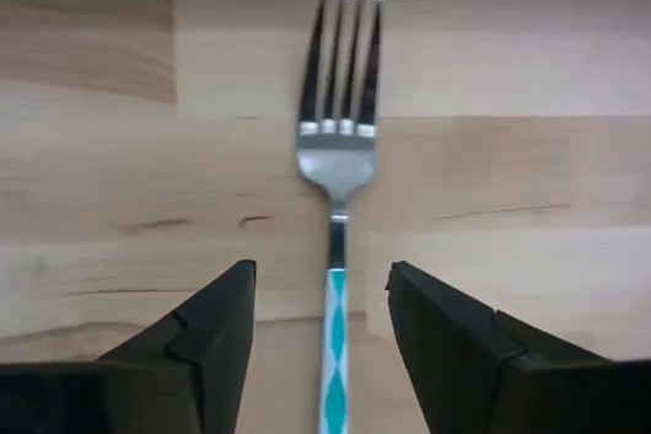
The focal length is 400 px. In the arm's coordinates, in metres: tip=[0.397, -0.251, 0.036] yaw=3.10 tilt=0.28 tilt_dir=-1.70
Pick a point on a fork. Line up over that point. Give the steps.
Fork: pixel (334, 180)
Where the gripper would land: (317, 253)
Error right in the image ≈ 0.006 m
Error up in the image ≈ 0.028 m
Image right, in the arm's axes = (cos(yaw), sin(yaw)) = (cos(3.10), sin(3.10)) = (-0.999, 0.042)
Image up, in the arm's axes = (-sin(yaw), cos(yaw)) = (-0.042, -0.999)
Move = error right * image right + error up * image up = 0.006 * (-0.999, 0.042) + 0.028 * (-0.042, -0.999) = (-0.007, -0.028) m
Target = tip + move = (0.397, -0.251) + (-0.007, -0.028) = (0.390, -0.279) m
Length of the move = sqrt((-0.007)^2 + (-0.028)^2) = 0.029 m
Already lined up (within 0.02 m)? 0.029 >= 0.02, so no
